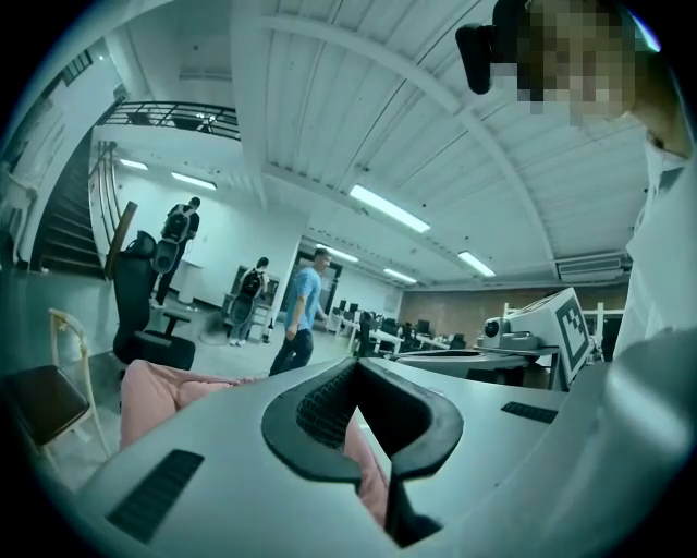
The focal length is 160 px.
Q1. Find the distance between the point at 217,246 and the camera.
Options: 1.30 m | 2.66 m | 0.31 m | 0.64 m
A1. 2.66 m

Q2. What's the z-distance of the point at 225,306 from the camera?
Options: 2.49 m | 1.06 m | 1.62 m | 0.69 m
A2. 2.49 m

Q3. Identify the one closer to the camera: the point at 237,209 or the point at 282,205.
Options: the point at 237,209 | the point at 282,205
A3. the point at 237,209

